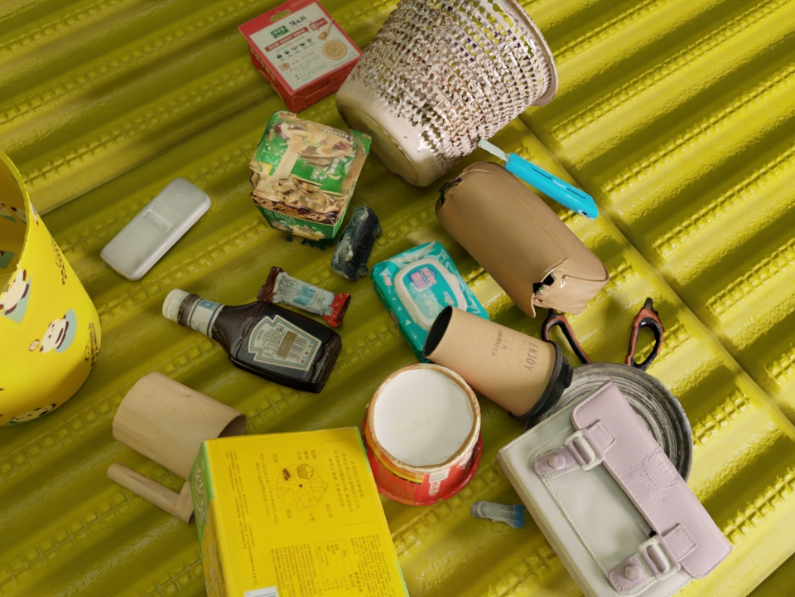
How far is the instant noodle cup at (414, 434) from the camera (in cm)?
77.1
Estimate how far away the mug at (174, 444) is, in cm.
77.0
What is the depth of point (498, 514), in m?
0.78
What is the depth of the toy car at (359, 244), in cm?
88.7
